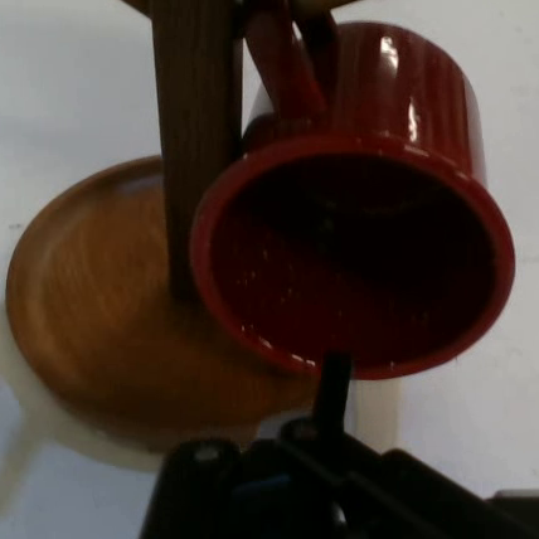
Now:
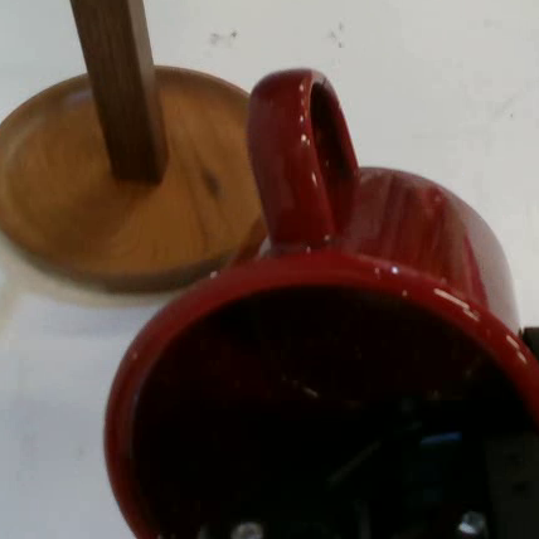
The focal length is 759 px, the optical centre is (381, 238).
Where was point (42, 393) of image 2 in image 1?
out of view
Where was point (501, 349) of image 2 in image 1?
moved
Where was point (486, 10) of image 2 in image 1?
out of view
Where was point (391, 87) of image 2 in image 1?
hidden
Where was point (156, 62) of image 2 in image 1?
hidden
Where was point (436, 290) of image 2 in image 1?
moved
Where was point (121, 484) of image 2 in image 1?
moved
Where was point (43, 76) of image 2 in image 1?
[89, 152]
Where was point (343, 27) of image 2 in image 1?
hidden
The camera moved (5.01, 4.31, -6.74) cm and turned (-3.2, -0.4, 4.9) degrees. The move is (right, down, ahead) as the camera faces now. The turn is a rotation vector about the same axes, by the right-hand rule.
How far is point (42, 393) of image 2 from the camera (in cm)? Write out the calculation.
In image 1: out of view, so can't triangulate
Estimated depth ≈ 31.8 cm
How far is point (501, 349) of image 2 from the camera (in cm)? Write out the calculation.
In image 1: it moved, so can't triangulate
Estimated depth ≈ 12.9 cm
